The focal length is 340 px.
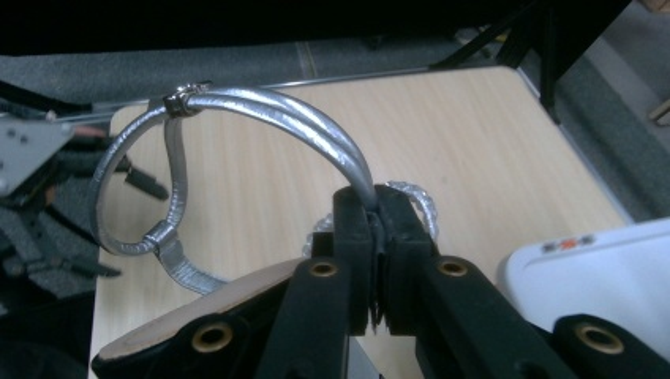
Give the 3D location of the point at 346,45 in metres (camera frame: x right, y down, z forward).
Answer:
(0.048, -0.559, 1.327)

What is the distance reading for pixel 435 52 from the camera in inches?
53.17

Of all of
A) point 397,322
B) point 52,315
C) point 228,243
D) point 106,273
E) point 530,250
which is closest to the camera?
point 397,322

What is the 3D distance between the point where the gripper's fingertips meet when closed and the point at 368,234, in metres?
0.03

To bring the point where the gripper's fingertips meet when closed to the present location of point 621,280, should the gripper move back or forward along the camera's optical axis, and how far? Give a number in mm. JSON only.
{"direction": "forward", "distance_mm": 85}

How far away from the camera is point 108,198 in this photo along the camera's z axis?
376 mm

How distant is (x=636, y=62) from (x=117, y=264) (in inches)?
78.02

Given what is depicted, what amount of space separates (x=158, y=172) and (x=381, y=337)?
30.4 centimetres

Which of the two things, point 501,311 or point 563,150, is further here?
point 563,150

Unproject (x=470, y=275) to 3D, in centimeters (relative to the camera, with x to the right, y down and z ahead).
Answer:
(2.7, 1.7, 6.8)

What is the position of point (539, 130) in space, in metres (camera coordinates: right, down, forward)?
(0.284, -0.082, 0.472)

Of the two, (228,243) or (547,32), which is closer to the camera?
(228,243)

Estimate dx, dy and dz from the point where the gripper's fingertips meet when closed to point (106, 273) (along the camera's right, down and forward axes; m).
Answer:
(-0.200, 0.065, 0.174)

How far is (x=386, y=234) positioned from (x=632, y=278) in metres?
0.20

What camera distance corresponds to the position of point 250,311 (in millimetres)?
70

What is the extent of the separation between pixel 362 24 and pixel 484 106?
84.8cm

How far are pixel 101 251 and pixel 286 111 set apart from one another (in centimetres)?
35.1

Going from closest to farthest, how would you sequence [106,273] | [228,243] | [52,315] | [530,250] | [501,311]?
[501,311] < [530,250] < [106,273] < [228,243] < [52,315]

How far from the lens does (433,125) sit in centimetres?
46.4

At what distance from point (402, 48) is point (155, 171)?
1188 mm

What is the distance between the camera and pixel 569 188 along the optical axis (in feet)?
1.41

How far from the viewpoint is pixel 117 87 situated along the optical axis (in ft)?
3.95

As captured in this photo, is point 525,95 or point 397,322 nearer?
point 397,322

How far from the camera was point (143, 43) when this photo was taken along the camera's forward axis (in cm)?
108.8

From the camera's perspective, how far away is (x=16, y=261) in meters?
0.25

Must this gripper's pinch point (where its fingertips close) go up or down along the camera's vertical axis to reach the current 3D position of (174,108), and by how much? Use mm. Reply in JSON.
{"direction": "up", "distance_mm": 29}

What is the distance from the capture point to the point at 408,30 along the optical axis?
4.106 ft
